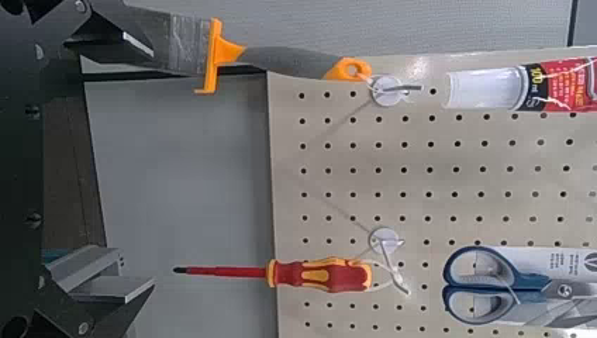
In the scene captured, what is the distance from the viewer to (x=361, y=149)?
35.1cm

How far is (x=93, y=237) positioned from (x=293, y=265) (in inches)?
12.23

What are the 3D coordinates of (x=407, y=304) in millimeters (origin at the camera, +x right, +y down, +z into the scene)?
(133, 164, 377)

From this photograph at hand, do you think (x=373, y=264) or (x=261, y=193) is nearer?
(x=373, y=264)

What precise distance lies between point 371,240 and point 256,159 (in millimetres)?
173

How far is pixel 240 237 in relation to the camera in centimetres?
41.6

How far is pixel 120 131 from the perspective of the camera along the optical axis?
0.408 metres

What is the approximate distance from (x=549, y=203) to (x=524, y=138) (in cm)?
8.0

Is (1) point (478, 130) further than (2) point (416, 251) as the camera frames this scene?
No

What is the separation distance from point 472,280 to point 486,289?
13mm

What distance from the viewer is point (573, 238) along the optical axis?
1.124 feet

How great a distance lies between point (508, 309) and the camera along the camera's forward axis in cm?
27.3

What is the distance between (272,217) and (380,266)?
0.150 meters

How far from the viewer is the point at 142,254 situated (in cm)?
43.9

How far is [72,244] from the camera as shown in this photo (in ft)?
1.305

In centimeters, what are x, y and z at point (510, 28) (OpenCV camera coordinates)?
(23.3, -16.0, 33.6)

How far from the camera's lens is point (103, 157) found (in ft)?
1.372

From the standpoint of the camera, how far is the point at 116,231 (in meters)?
0.438

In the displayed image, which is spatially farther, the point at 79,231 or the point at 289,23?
the point at 79,231

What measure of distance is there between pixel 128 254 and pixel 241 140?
24.2cm

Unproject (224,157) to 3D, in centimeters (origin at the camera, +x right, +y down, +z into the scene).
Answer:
(-9.9, -2.0, 39.8)
